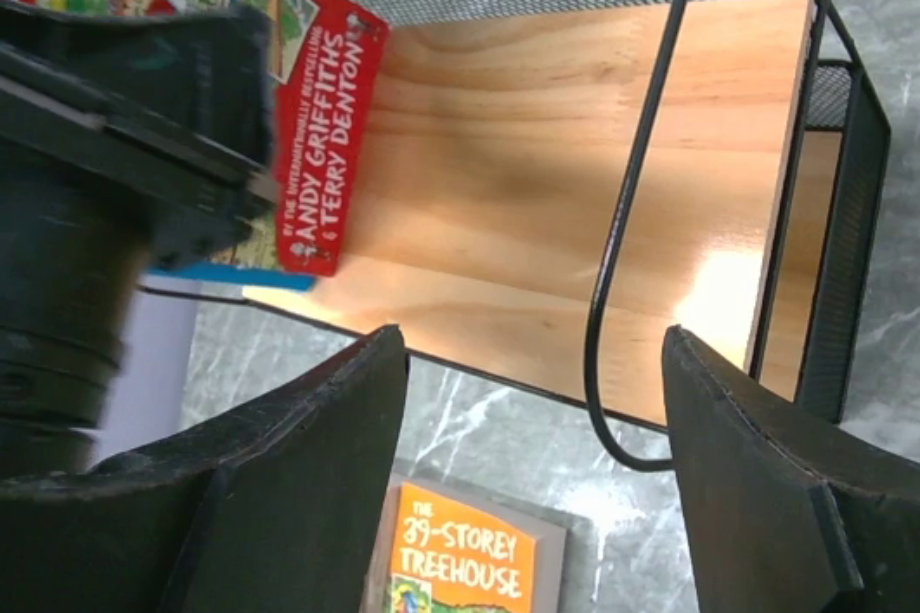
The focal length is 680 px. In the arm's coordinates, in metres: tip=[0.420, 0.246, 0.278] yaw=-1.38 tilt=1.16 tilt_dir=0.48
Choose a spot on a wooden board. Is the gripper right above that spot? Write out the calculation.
Wooden board: pixel (494, 153)
Spot straight below the gripper: (577, 350)
Error right in the image ≈ -0.087 m
Error up in the image ≈ 0.090 m
Image right, in the arm's axes = (cos(yaw), sin(yaw)) = (cos(-1.38), sin(-1.38)) = (0.190, -0.982)
Image up, in the arm's axes = (-sin(yaw), cos(yaw)) = (0.982, 0.190)
Move = error right × image right + error up × image up = -0.087 × (0.190, -0.982) + 0.090 × (0.982, 0.190) = (0.072, 0.103) m
Goal = tip + move = (0.420, 0.246) + (0.072, 0.103) = (0.492, 0.349) m
Length of the move = √(0.072² + 0.103²) = 0.126 m
Lined up (within 0.02 m)? 0.126 ≥ 0.02, so no
